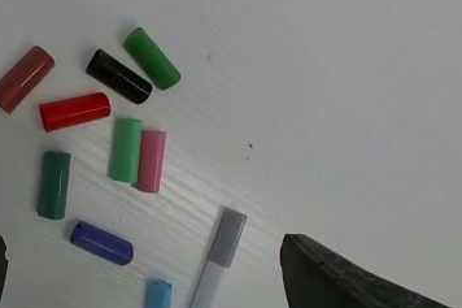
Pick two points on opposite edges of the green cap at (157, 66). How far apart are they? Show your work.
True size ≈ 3.1 cm
Edges: (129, 33), (173, 85)
Size in pixels = √((173 − 129)² + (85 − 33)²) = 68 px
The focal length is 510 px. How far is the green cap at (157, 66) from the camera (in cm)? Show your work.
Depth = focal length × true size / size in pixels = 510 × 3.1 / 68 = 23.2 cm
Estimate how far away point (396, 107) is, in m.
0.317
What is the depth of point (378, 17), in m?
0.298
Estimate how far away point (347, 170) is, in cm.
31.0
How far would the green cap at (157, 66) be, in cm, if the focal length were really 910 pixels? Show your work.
Depth = focal length × true size / size in pixels = 910 × 3.1 / 68 = 41.5 cm
